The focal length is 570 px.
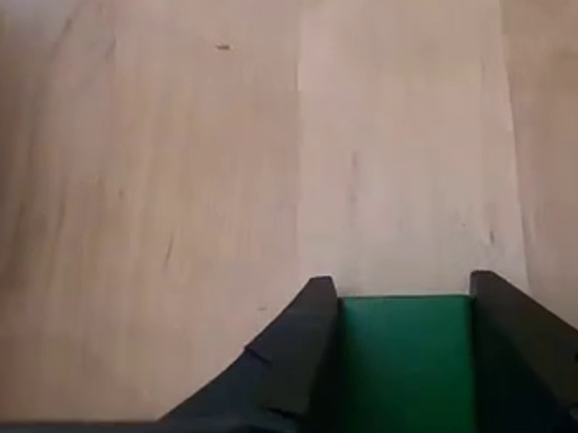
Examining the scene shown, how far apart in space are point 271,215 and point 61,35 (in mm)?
74

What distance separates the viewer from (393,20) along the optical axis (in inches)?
4.99

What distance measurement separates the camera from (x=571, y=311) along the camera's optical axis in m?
0.103

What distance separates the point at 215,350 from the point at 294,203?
0.034 m

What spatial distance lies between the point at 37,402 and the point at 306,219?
68mm

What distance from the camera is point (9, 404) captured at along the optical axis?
125mm

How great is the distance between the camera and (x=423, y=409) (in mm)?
93

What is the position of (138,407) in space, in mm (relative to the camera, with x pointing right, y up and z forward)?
(-30, -39, 118)

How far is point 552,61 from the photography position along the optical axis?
11.5 cm

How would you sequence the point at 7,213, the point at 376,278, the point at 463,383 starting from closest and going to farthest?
1. the point at 463,383
2. the point at 376,278
3. the point at 7,213

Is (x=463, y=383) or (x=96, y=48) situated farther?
(x=96, y=48)

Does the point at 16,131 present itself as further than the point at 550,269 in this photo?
Yes

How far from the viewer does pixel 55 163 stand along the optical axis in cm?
13.7

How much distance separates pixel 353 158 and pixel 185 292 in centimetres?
4.6

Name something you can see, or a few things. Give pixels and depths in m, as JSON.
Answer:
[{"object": "small green rectangular block", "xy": [405, 393], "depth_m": 0.094}]

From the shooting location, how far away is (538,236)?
0.353ft

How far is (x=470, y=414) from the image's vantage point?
9.2cm

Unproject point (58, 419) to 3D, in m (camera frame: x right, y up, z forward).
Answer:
(-0.047, -0.042, 0.121)
